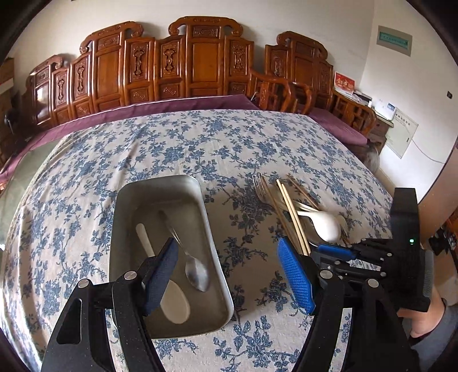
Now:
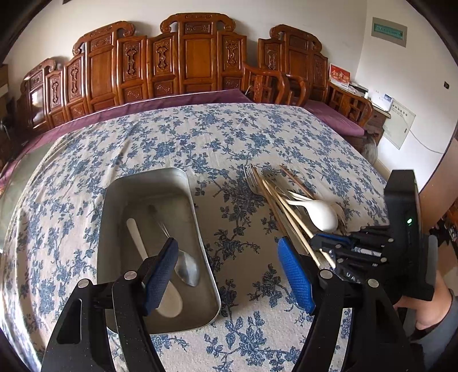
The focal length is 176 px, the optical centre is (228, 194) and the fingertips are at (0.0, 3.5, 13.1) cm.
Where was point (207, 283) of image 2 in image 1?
[217, 288]
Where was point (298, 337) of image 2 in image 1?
[302, 340]
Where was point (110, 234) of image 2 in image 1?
[120, 239]
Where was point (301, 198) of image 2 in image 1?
[306, 208]
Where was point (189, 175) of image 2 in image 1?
[199, 182]
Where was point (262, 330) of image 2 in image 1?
[269, 334]
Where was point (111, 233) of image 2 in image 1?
[121, 238]
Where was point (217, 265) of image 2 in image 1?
[226, 271]
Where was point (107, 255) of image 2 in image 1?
[118, 260]
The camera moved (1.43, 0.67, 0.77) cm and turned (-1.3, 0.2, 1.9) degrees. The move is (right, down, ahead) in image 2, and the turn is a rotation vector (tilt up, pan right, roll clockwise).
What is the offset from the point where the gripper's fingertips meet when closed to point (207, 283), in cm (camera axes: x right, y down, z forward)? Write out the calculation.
Match in image 1: (217, 288)
Lens distortion: large, but it mostly cancels out here
With the camera's turn undone = (217, 288) rotated by (1.3, -0.2, -1.9) degrees = (220, 283)
Parallax in x = 220 - 207 = 13 px
Pixels from centre = 220 - 228 = -8 px
Depth = (focal length * move right - pixels from centre * move ahead) / parallax = (176 * 1.43 - (-8) * 0.77) / 13 = (251.68 - (-6.16)) / 13 = 257.84 / 13 = 19.8 cm
Right of the camera ~ -2.6 cm
Down from the camera ~ 10.9 cm
Offset = (right, down, depth) - fingertips = (-2.6, 10.9, 19.8) - (0.0, 3.5, 13.1) = (-2.6, 7.4, 6.7) cm
Would closing now pinch that exact spot? no
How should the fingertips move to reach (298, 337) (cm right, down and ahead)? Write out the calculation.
Match in image 1: (302, 340)
Lens distortion: too large to triangulate
Depth by eye ~ 14.5 cm
Right of the camera ~ 8.3 cm
Down from the camera ~ 16.9 cm
Offset = (right, down, depth) - fingertips = (8.3, 16.9, 14.5) - (0.0, 3.5, 13.1) = (8.3, 13.4, 1.4) cm
Would closing now pinch that exact spot? no
